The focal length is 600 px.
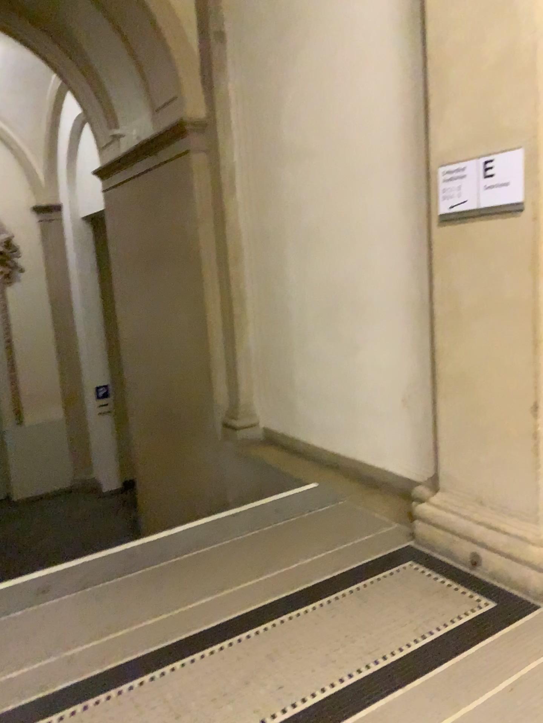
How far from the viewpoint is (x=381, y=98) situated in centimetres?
336

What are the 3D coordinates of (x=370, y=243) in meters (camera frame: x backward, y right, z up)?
(-3.58, 0.60, 0.66)

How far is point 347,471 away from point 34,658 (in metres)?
2.30

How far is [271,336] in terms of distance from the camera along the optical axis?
4688 millimetres

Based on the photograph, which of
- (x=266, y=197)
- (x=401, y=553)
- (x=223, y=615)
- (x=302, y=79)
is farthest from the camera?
(x=266, y=197)

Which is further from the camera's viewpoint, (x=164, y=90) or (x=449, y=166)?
(x=164, y=90)

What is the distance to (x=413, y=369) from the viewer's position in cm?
343

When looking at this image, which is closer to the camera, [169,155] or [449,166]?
[449,166]

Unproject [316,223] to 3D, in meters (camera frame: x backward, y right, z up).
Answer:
(-4.00, 0.31, 0.87)

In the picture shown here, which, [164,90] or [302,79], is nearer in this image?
[302,79]

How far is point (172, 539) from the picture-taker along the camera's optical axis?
3232 millimetres

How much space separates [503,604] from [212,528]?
5.15 ft

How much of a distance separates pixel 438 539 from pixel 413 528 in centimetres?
18

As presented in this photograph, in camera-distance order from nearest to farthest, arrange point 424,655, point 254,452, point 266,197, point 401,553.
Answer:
point 424,655
point 401,553
point 266,197
point 254,452

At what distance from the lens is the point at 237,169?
471 cm

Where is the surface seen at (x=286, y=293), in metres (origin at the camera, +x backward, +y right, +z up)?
(-4.43, 0.11, 0.44)

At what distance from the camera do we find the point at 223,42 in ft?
15.2

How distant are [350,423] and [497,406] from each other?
4.73 ft

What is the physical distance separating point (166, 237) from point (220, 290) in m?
0.62

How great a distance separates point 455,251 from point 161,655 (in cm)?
206

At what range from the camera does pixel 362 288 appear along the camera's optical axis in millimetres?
3709

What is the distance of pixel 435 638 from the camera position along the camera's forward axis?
2268mm

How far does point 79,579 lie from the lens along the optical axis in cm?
288
